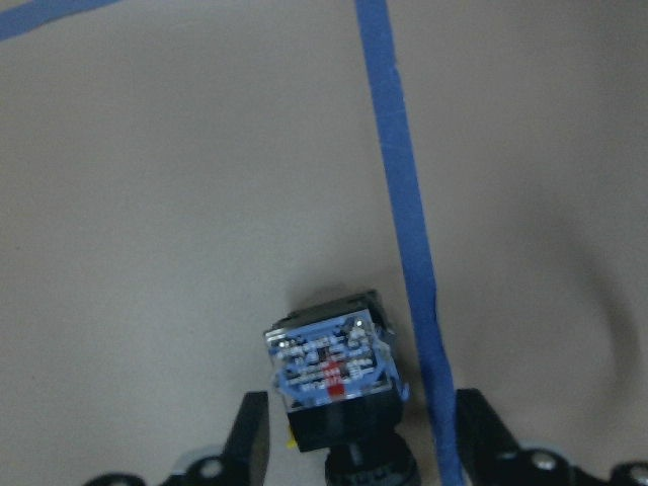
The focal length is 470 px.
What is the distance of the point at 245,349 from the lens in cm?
17.5

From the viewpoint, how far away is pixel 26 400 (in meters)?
0.198

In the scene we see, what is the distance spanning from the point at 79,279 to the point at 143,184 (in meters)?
0.047

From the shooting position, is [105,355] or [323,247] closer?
[323,247]

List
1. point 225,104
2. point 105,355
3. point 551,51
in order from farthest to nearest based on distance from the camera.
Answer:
point 105,355
point 225,104
point 551,51

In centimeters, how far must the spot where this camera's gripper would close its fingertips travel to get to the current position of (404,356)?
2.4

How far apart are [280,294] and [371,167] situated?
5.5 centimetres

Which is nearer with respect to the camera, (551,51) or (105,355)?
(551,51)

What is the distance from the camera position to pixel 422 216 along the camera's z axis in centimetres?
15.6

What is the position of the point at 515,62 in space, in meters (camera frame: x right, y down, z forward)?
(0.059, -0.056, 0.146)

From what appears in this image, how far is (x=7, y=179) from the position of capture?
0.185 metres

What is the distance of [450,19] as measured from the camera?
148 mm

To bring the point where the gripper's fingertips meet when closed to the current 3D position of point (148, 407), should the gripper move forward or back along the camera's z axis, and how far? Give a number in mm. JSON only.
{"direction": "forward", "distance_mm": 26}

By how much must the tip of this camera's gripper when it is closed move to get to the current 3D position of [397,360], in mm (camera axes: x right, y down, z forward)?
(13, -17, 3)

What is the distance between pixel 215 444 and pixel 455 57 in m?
0.165

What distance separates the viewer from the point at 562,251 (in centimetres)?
15.0

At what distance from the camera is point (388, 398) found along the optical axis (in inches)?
5.26

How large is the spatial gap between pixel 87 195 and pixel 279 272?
80mm

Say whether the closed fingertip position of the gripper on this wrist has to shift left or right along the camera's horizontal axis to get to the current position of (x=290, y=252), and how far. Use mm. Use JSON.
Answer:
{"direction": "left", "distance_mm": 25}

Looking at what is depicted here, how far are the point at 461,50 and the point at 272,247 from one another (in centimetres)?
9.0

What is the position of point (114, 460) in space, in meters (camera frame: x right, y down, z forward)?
(-0.087, 0.089, 0.193)

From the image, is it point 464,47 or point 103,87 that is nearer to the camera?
point 464,47

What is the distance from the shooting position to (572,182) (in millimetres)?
147

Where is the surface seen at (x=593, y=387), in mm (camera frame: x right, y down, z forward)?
(88, 47, 154)

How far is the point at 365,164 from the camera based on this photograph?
0.518ft

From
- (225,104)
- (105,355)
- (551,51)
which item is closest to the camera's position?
(551,51)

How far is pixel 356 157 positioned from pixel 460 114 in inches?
1.40
